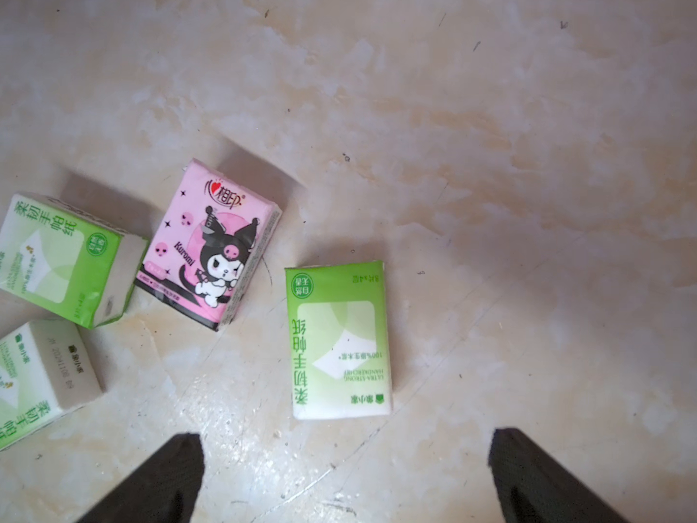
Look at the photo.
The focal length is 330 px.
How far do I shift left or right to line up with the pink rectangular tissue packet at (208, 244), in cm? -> Approximately 7.1 centimetres left.
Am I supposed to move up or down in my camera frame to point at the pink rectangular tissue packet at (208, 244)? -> Up.
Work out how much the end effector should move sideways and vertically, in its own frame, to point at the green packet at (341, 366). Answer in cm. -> Shift 0.1 centimetres left and 2.3 centimetres down.
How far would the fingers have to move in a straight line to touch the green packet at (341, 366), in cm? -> Distance is 6.8 centimetres.
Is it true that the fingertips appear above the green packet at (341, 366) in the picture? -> No.
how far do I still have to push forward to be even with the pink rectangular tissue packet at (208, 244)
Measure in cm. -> Roughly 9.8 centimetres ahead of the tips.
